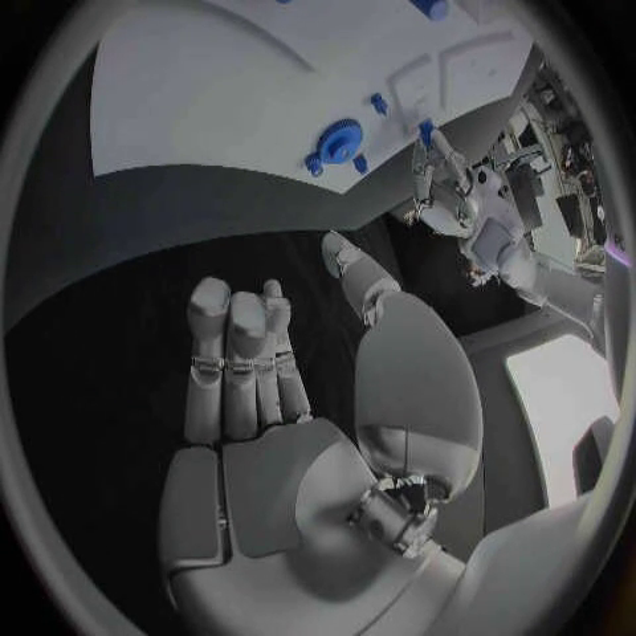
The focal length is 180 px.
> Given the surface at (272, 159) and the surface at (255, 137), return the one closer to the camera. Format: JSON
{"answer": "surface at (255, 137)"}
> Estimate how far from the lens the surface at (194, 231) is. Answer in cm. A rough figure will do. Format: JSON
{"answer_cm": 22}
> which is deeper the surface at (251, 127) or the surface at (362, 182)
Format: JSON
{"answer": "surface at (362, 182)"}
> Is it the case that the surface at (357, 145) is closer to the camera than the surface at (293, 202)? Format: JSON
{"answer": true}
